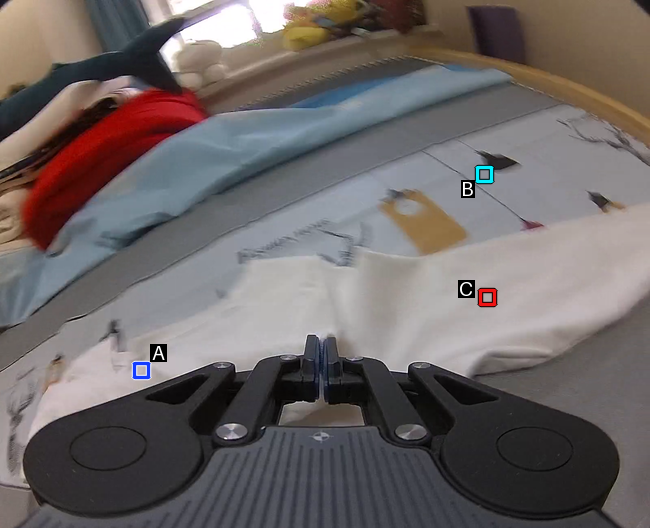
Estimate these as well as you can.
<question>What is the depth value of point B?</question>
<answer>0.358 metres</answer>
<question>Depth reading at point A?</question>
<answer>0.301 metres</answer>
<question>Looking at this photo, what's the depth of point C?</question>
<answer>0.241 metres</answer>
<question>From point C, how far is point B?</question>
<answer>0.209 metres</answer>
